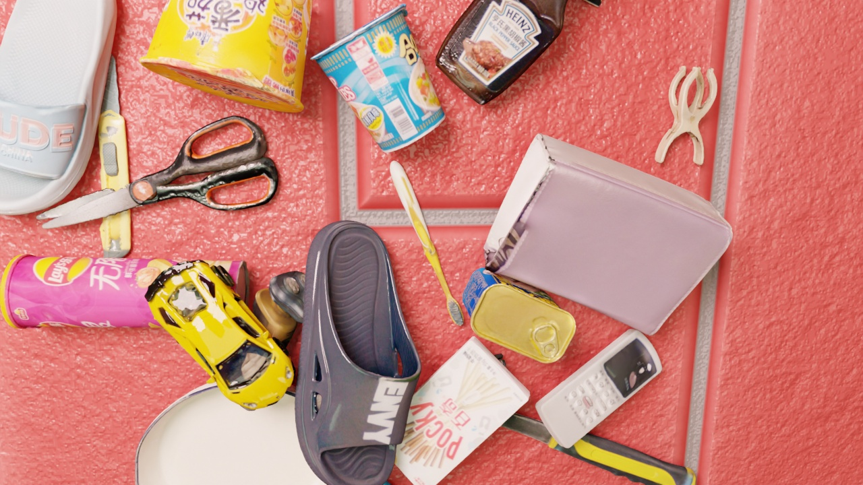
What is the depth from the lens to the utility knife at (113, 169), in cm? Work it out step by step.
Edges: (110, 58), (116, 257)
Actual span parallel to the image plane ≈ 19.5 cm
Span in the image = √((116 - 110)² + (257 - 58)²) = 199 px
Focal length ≈ 620 px
Depth = focal length · actual span / span in the image = 620 · 19.5 / 199 = 60.8 cm
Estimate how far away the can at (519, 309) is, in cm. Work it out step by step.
Edges: (462, 294), (572, 339)
Actual span parallel to the image plane ≈ 12.2 cm
Span in the image = √((572 - 462)² + (339 - 294)²) = 119 px
Depth = focal length · actual span / span in the image = 620 · 12.2 / 119 = 63.6 cm
